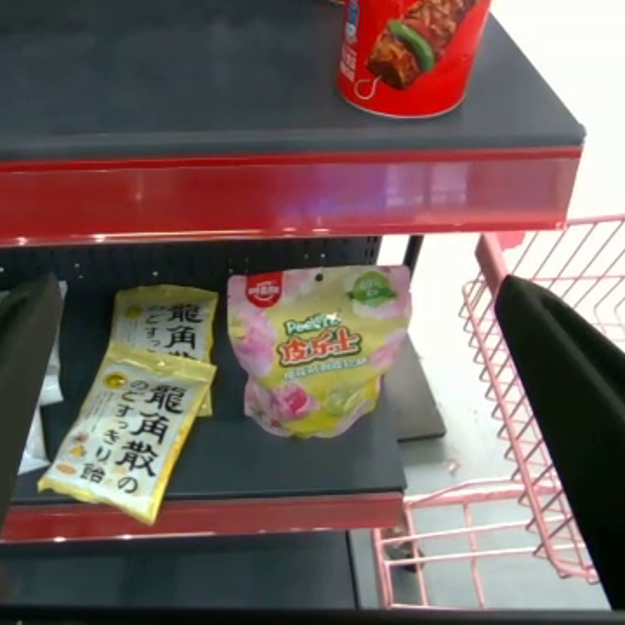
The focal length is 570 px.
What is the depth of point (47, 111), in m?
0.289
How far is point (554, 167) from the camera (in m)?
0.285
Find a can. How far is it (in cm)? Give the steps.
Location: (410, 37)
Opposite edges: (341, 59), (473, 59)
Span in the image = 473 − 341 = 132 px
True span ≈ 6.2 cm
Depth = focal length × true span ÷ span in the image = 570 × 6.2 ÷ 132 = 26.8 cm
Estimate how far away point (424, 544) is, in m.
1.038
